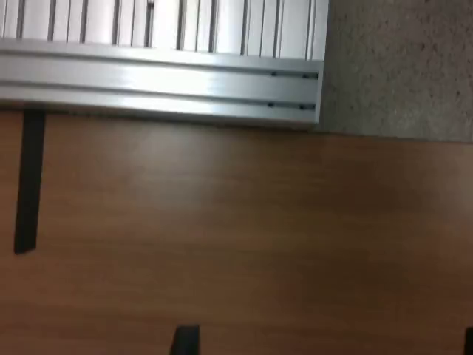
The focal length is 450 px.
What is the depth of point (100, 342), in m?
0.480
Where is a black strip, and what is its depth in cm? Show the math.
Location: (29, 181)
Opposite edges: (19, 181), (41, 183)
Apparent span = √((41 - 19)² + (183 - 181)²) = 22 px
Actual span ≈ 2.3 cm
Depth = focal length × actual span / apparent span = 450 × 2.3 / 22 = 47.0 cm
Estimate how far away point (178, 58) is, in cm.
41.9
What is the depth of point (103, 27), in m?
0.425
